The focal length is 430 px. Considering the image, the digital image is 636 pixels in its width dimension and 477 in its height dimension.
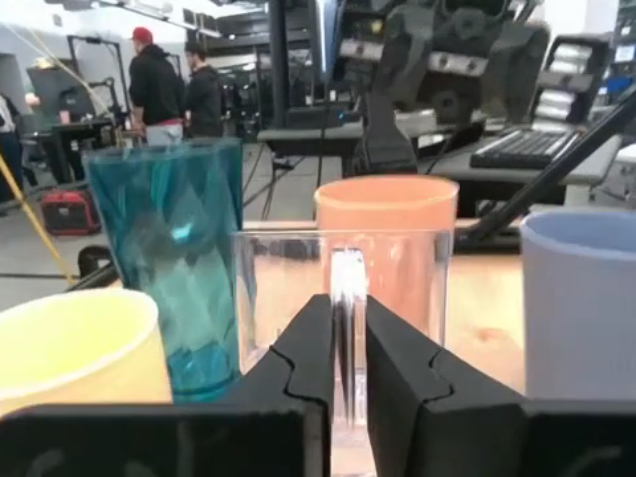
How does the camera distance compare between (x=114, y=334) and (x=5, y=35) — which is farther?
(x=5, y=35)

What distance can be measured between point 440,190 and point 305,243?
144 millimetres

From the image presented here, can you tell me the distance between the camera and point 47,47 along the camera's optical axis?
185.35 inches

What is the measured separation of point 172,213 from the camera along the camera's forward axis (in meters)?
0.222

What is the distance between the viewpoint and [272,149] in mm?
1189

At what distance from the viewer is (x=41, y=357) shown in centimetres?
20.5

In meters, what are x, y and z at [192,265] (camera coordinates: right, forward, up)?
(-0.070, 0.238, -0.015)

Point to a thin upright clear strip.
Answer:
(341, 298)

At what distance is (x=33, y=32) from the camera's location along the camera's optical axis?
15.226 feet

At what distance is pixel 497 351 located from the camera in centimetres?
38.8

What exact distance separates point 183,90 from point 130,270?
4467mm

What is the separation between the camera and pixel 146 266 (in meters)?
0.233

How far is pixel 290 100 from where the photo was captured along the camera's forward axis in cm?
115.7

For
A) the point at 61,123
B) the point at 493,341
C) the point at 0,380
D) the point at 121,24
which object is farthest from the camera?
the point at 121,24

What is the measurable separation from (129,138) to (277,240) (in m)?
5.000

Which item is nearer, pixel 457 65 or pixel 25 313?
pixel 25 313

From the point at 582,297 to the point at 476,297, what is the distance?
29.7 cm

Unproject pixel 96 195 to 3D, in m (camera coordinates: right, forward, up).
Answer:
(-0.118, 0.224, 0.023)
